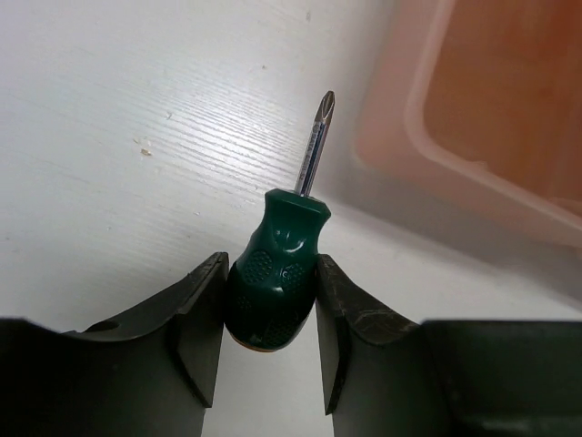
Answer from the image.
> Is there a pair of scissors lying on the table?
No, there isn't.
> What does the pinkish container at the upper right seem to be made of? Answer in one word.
Plastic
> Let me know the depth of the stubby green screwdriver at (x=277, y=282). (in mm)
125 millimeters
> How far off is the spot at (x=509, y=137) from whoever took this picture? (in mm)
301 millimeters
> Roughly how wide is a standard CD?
About 12 centimetres
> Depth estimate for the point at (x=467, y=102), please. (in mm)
290 millimeters
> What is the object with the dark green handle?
A Phillips screwdriver
